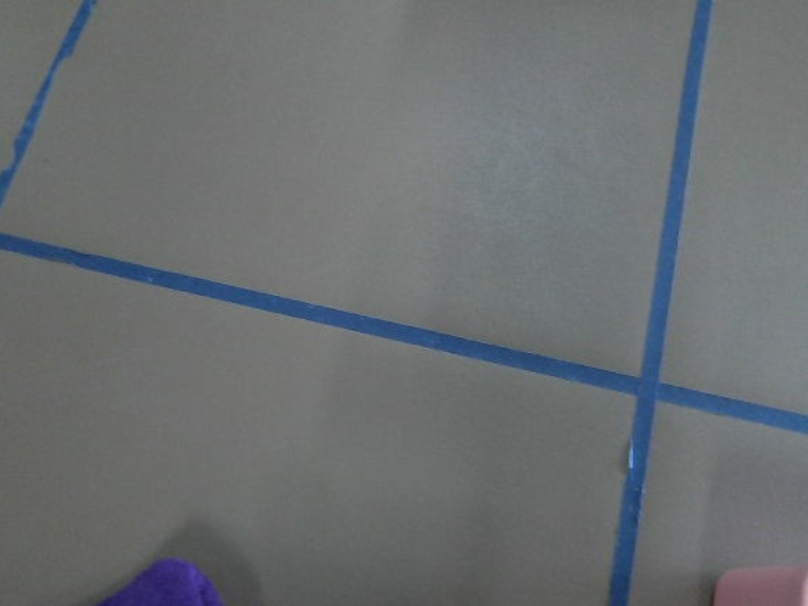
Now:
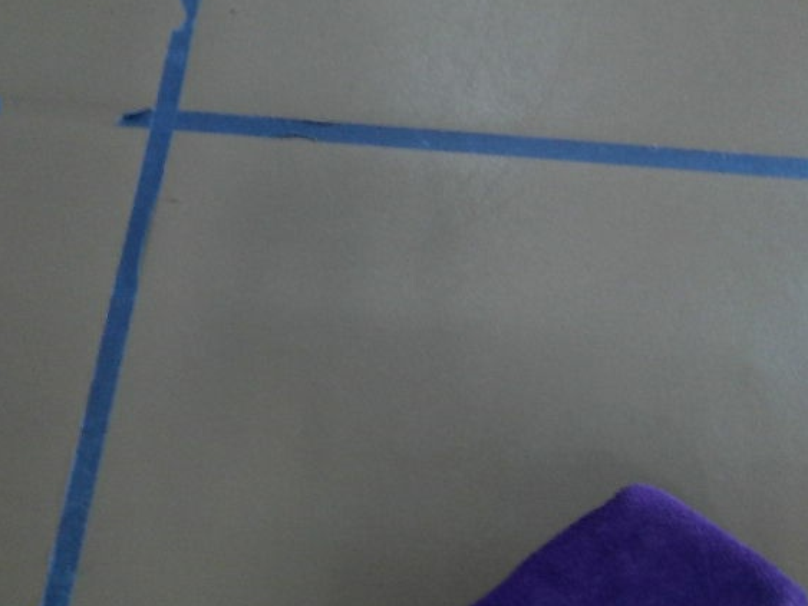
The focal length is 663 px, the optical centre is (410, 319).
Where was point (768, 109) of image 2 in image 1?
[409, 287]
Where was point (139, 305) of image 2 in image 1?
out of view
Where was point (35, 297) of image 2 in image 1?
out of view
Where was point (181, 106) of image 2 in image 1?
out of view
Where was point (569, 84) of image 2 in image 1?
[266, 247]
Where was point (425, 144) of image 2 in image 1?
[149, 279]
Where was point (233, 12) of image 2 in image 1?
[46, 161]
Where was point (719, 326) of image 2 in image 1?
[316, 449]
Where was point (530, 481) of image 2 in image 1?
[146, 540]
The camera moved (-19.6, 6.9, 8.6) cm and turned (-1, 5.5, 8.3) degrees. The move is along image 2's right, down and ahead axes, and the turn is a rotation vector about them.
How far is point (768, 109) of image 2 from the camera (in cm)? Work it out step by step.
Match in image 1: (409, 287)
Lens distortion: small
Corrected for the turn = (409, 287) rotated by (1, -5.5, -8.3) degrees = (340, 280)
Shift in x = 340 − 768 = -428 px
Pixels from centre = 340 − 410 = -70 px
Depth = (focal length × move right − pixels from centre × move ahead) ÷ shift = (663 × (-19.6) − (-70) × 8.6) ÷ (-428) = (-12994.8 − (-602)) ÷ (-428) = -12392.8 ÷ (-428) = 29.0 cm
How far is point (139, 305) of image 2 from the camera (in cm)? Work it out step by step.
Match in image 1: out of view, so can't triangulate
Depth ≈ 26.2 cm
